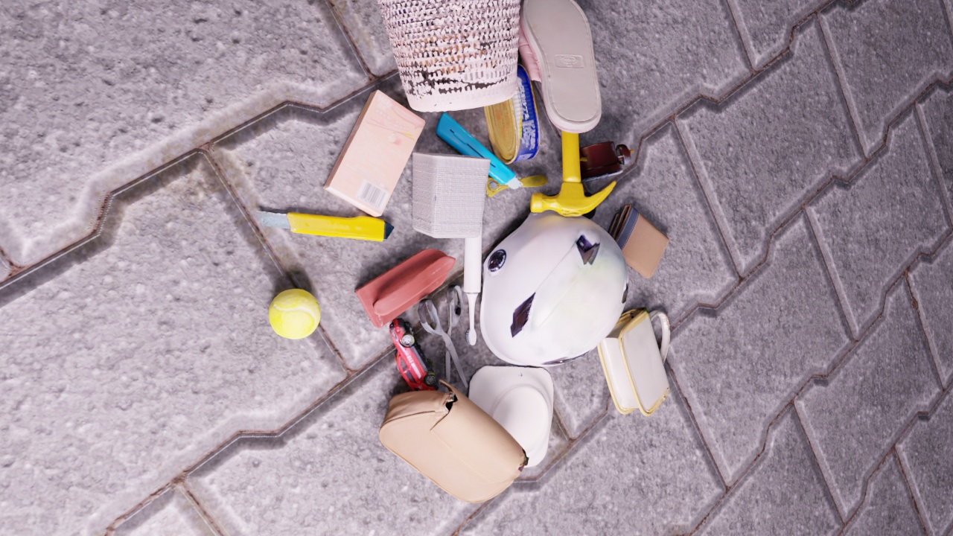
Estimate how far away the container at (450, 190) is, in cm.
97.4
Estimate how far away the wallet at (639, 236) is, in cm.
120.0
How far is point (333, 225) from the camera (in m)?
0.922
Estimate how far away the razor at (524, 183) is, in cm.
107.5
